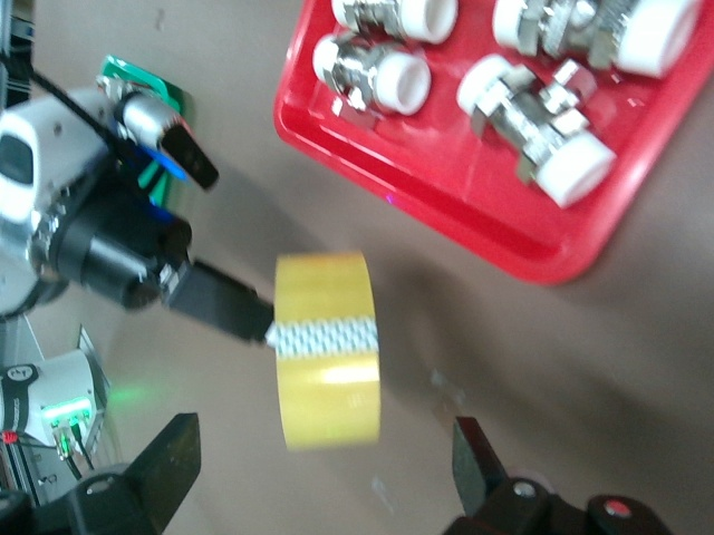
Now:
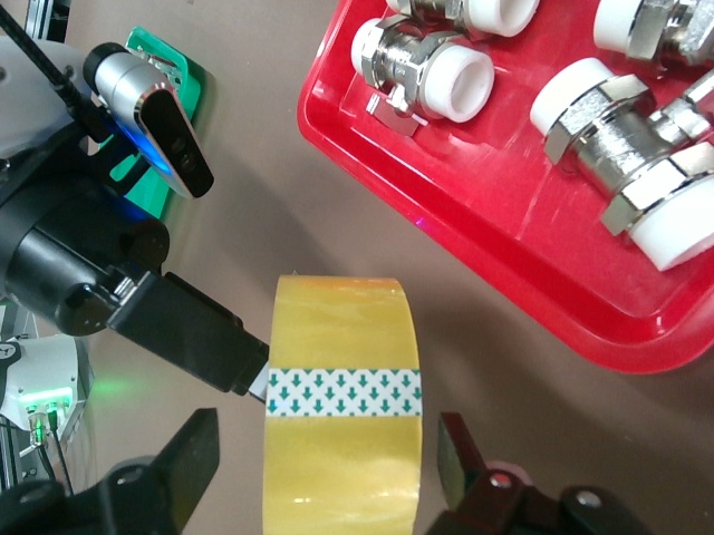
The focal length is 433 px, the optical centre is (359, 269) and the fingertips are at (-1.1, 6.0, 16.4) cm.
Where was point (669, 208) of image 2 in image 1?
[556, 160]
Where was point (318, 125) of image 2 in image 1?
[293, 128]
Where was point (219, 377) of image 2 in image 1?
[242, 334]
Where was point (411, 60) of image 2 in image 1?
[363, 69]
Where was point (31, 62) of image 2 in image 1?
[75, 114]
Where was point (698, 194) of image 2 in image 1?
[575, 148]
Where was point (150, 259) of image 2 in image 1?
[180, 251]
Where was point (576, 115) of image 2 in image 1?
[488, 99]
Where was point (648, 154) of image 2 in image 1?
[540, 123]
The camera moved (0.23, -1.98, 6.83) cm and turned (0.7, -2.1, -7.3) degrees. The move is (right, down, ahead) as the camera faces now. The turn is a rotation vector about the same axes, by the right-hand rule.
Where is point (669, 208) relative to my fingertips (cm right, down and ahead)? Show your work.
Same point in image 1: (556, 160)
Lens distortion: small
Corrected for the turn = (556, 160) rotated by (-0.7, 2.1, 7.3) degrees = (587, 191)
Shift in x = 587 - 669 = -82 px
Pixels from centre = 587 - 359 = 228 px
Depth = (focal length * move right - pixels from centre * move ahead) / shift = (433 * 0.23 - 228 * 6.83) / (-82) = (99.59 - 1557.24) / (-82) = -1457.65 / (-82) = 17.8 cm
Right of the camera ~ 12.9 cm
Down from the camera ~ -2.5 cm
Offset = (right, down, depth) - fingertips = (12.9, -2.5, 17.8) - (-1.1, 6.0, 16.4) = (14.0, -8.5, 1.4) cm
Between the fingers? no
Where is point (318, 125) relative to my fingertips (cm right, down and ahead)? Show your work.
Same point in image 1: (293, 128)
Lens distortion: small
Corrected for the turn = (293, 128) rotated by (-0.7, 2.1, 7.3) degrees = (327, 128)
Shift in x = 327 - 318 = 9 px, too small to triangulate
Estimated depth ~ 35.8 cm
Right of the camera = (x - centre x) * depth / focal length = (318 - 359) * 35.8 / 433 = -3.4 cm
Down from the camera = (y - centre y) * depth / focal length = (125 - 269) * 35.8 / 433 = -11.9 cm
Offset = (right, down, depth) - fingertips = (-3.4, -11.9, 35.8) - (-1.1, 6.0, 16.4) = (-2.3, -17.9, 19.4) cm
Between the fingers? no
